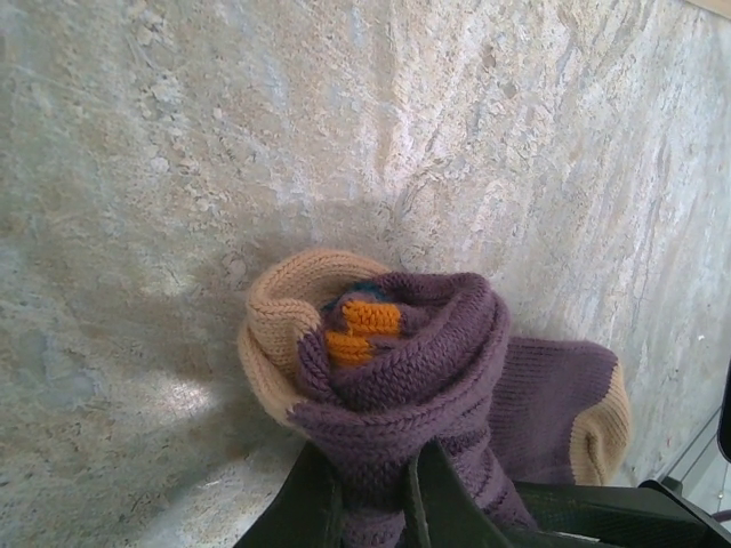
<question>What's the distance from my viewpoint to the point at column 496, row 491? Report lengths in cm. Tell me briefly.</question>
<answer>That's 10.2 centimetres.</answer>
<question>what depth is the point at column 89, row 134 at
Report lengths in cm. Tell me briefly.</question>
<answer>Looks like 6.9 centimetres.</answer>
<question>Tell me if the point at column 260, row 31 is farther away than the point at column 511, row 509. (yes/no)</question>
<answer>No.</answer>
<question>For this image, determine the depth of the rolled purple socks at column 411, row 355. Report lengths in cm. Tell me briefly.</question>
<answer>Depth: 7.5 centimetres.</answer>
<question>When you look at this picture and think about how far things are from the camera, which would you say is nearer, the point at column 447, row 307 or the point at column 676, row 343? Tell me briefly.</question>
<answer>The point at column 447, row 307, by the look of it.</answer>
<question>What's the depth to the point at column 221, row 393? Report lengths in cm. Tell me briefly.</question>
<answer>9.1 centimetres from the camera.</answer>
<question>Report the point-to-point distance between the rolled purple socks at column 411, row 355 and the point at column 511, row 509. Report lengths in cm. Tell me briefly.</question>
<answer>Close to 5.9 centimetres.</answer>
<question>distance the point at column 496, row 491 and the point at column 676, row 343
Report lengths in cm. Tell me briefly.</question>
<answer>My estimate is 25.7 centimetres.</answer>
